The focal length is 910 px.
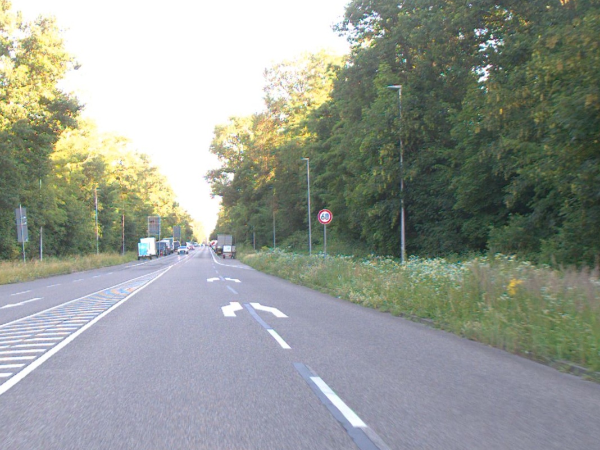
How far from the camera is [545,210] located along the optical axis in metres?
33.5

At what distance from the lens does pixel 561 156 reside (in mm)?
26450

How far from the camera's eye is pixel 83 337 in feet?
51.1

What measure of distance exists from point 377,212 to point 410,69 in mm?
11652

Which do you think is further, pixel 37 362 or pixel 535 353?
pixel 535 353

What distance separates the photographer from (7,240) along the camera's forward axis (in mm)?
62703

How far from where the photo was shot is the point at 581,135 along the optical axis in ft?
77.4

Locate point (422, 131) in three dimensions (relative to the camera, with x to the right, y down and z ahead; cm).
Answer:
(562, -411, 4284)

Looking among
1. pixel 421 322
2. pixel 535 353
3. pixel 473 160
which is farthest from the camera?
pixel 473 160

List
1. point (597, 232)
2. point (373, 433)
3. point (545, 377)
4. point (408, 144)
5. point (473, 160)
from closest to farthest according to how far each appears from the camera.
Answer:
point (373, 433)
point (545, 377)
point (597, 232)
point (473, 160)
point (408, 144)

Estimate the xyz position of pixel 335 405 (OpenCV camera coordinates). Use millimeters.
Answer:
(351, 1751, 9303)

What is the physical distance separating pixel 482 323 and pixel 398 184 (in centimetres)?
2813

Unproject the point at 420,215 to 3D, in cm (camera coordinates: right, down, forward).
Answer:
(555, -41, 4288)

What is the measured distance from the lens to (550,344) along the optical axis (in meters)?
12.9

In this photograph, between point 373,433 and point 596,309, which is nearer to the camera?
point 373,433

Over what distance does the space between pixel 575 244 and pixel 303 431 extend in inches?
783

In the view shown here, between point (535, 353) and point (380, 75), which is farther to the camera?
point (380, 75)

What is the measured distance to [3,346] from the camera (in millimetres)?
14285

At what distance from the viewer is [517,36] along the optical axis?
36354 mm

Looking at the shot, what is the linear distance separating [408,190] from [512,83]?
9.06m

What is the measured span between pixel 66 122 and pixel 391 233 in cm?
2566

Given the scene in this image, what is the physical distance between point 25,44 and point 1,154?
729 centimetres

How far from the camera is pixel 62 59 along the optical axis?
58.6 m
